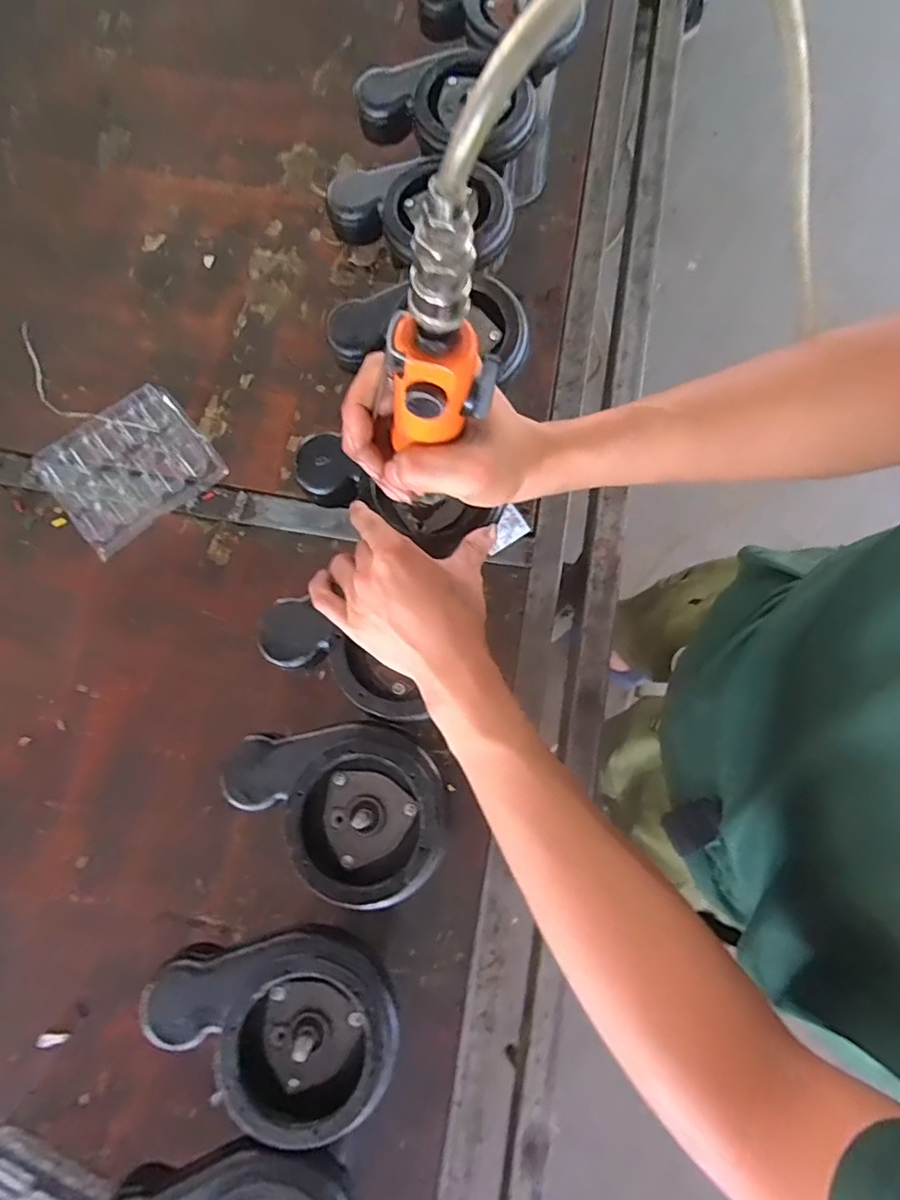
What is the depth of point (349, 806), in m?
0.388
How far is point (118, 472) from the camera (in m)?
0.627
